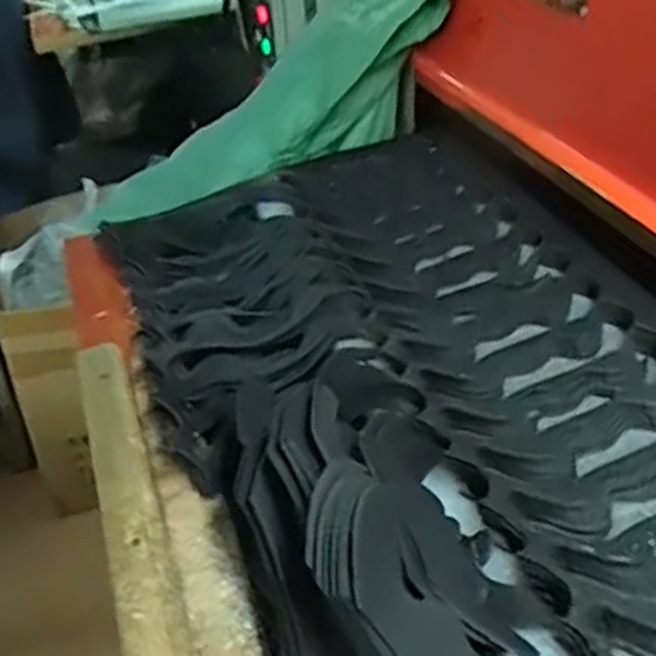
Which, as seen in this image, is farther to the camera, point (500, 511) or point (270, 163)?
point (270, 163)

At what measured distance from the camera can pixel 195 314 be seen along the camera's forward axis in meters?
0.814

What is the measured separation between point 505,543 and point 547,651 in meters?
0.078

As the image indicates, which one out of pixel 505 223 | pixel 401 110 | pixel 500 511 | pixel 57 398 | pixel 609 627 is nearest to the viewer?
pixel 609 627

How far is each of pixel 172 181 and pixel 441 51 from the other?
40.0cm

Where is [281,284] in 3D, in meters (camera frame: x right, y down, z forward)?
(-0.047, -0.045, 0.838)

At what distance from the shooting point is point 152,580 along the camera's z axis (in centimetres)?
54.0

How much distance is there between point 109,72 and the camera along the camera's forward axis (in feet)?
9.004

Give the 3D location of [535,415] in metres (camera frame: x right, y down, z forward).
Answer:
(0.165, 0.069, 0.660)

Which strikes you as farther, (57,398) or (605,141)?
(57,398)

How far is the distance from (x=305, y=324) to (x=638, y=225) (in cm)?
31.7

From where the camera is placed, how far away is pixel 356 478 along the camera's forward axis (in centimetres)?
52.0

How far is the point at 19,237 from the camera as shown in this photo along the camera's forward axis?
6.020 feet

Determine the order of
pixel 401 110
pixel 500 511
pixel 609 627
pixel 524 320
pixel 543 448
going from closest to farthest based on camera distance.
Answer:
pixel 609 627, pixel 500 511, pixel 543 448, pixel 524 320, pixel 401 110

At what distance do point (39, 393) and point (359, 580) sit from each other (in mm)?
1398

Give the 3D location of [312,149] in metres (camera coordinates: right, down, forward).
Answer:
(-0.021, -0.230, 1.052)

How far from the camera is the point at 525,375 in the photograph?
27.41 inches

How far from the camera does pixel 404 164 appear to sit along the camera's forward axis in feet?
3.362

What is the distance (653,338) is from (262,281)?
1.236ft

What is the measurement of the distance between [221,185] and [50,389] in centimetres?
83.4

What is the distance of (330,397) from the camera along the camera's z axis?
58.7cm

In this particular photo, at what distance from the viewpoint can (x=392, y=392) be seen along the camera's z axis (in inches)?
26.66

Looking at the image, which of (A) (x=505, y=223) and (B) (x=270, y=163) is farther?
(B) (x=270, y=163)
